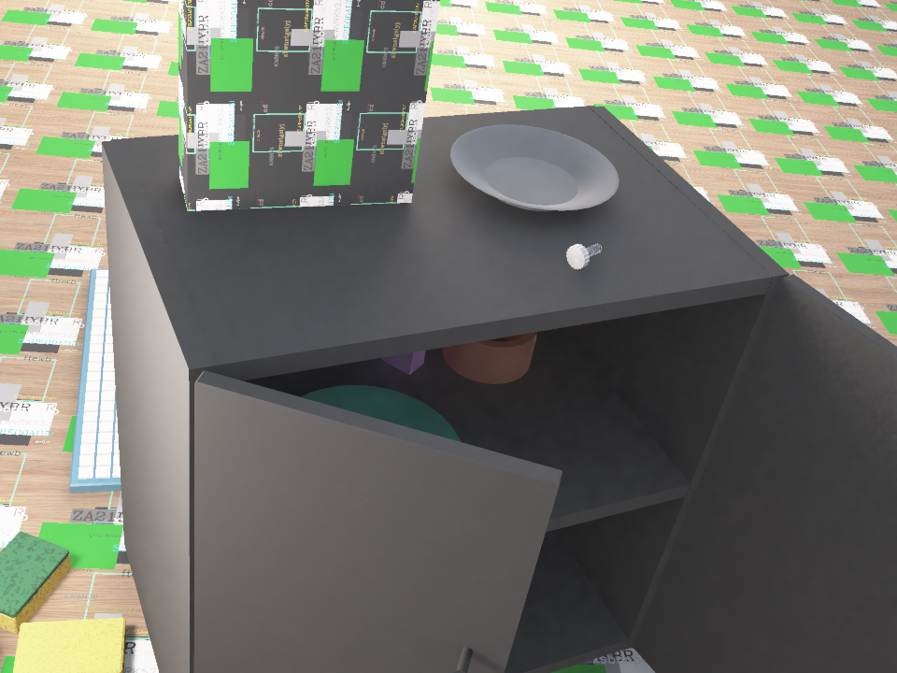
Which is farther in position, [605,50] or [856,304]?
[605,50]

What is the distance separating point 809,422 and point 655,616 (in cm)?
33.6

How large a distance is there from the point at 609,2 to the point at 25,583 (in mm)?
2223

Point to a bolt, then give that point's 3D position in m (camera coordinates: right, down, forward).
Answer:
[581,255], at (0.103, -0.063, 0.831)

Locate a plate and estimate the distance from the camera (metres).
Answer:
(534, 167), 0.957 metres

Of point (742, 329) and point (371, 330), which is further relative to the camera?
point (742, 329)

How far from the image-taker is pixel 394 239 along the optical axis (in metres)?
0.84

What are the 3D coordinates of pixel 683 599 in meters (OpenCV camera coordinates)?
(0.238, 0.266, 1.086)

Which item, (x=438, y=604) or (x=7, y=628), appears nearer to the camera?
(x=438, y=604)

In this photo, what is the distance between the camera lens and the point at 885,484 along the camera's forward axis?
2.781 feet

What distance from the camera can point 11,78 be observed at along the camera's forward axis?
6.593 ft

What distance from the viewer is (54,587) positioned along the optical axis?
1130 millimetres

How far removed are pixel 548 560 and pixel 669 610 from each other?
0.575 ft

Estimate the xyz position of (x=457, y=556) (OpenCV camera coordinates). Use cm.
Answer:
(0.6, 14.5, 70.8)

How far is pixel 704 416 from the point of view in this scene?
986 millimetres

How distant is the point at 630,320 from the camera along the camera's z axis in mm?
1073

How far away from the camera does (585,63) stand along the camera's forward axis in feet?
8.09

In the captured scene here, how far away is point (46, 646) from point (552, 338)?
1.974 ft

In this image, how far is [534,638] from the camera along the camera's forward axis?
1.15m
